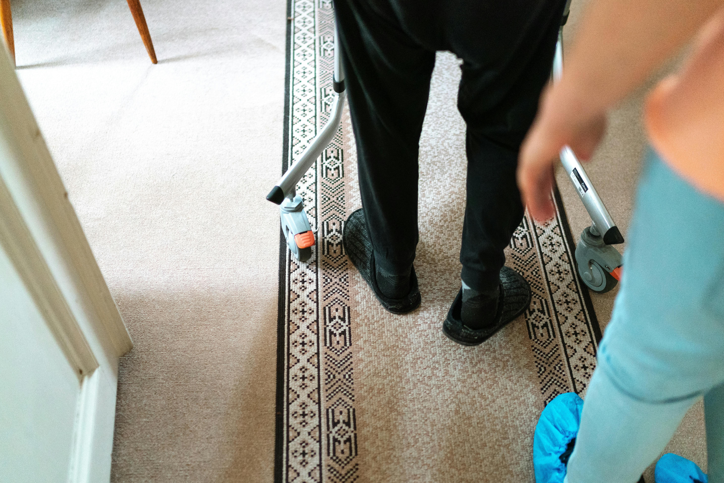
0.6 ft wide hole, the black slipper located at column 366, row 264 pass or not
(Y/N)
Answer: Y
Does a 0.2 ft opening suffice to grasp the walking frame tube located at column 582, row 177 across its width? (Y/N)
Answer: Y
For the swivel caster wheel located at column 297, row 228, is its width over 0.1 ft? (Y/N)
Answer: Y
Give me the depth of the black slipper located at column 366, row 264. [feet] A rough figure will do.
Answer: Roughly 5 ft from the viewpoint.
